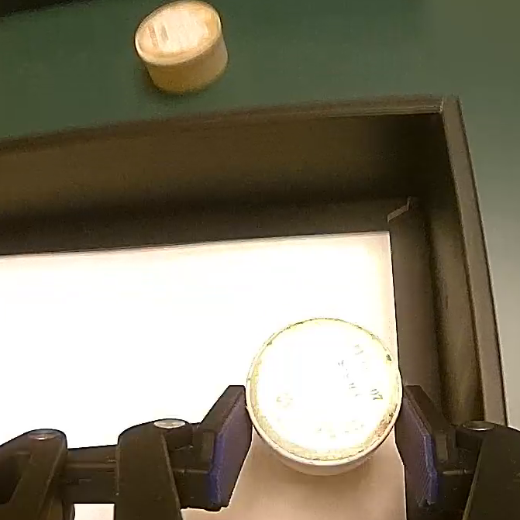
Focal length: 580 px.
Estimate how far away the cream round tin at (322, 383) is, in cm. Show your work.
Actual span: about 3.9 cm
Edges: (309, 319), (340, 473)
Apparent span = sqrt((340 - 309)^2 + (473 - 319)^2) = 157 px
Distance = focal length * actual span / apparent span = 580 * 3.9 / 157 = 14.4 cm
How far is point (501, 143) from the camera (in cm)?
24.3
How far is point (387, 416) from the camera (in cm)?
13.3
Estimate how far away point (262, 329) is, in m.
0.213
